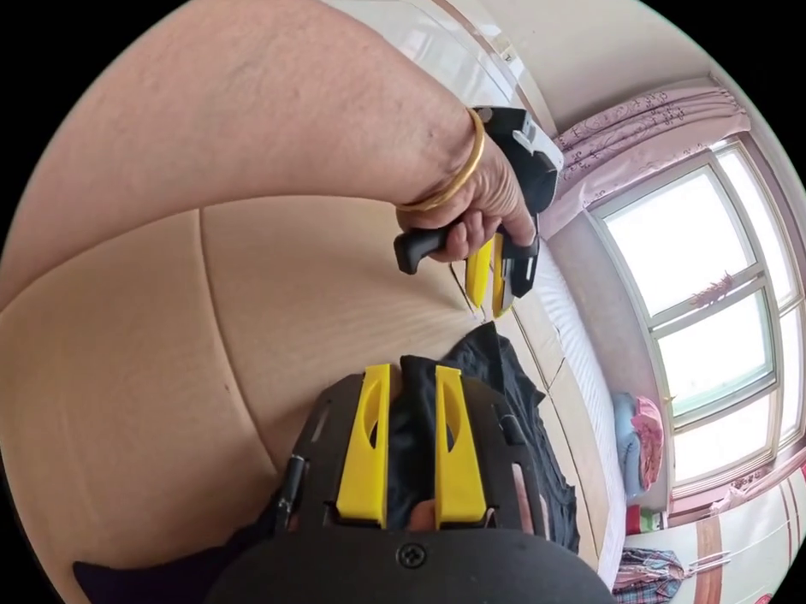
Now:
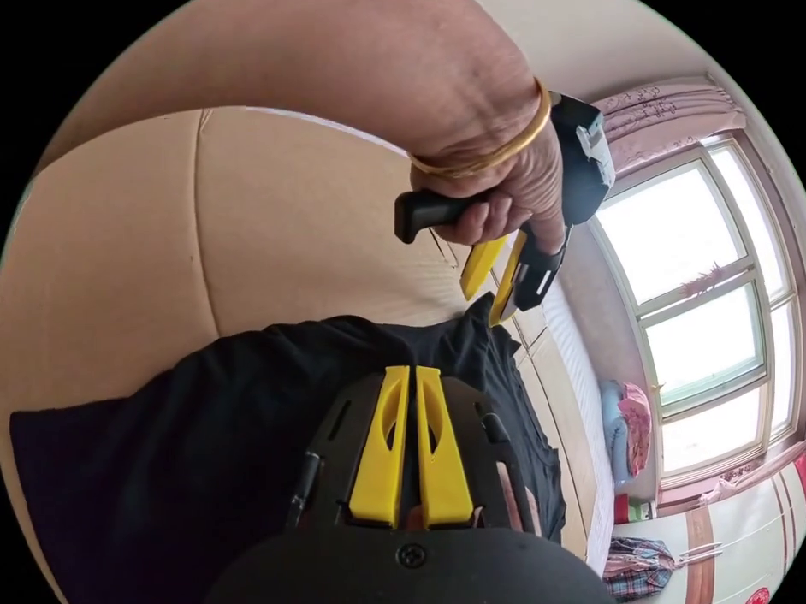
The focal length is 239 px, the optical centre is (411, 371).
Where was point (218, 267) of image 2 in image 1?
[260, 386]
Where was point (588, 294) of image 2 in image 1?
[600, 308]
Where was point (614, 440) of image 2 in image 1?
[627, 454]
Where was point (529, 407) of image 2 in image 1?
[551, 452]
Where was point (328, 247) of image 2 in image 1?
[369, 336]
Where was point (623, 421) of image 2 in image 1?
[635, 436]
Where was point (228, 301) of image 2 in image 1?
[280, 427]
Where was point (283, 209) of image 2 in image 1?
[316, 292]
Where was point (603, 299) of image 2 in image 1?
[616, 312]
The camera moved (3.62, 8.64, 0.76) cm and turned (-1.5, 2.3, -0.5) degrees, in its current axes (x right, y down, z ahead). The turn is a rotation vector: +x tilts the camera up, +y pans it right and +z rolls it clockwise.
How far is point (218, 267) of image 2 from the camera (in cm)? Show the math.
In image 1: (260, 386)
Lens distortion: too large to triangulate
Estimated depth: about 14.0 cm
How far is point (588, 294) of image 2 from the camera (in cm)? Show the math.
In image 1: (600, 308)
Lens distortion: too large to triangulate
Estimated depth: about 157.5 cm
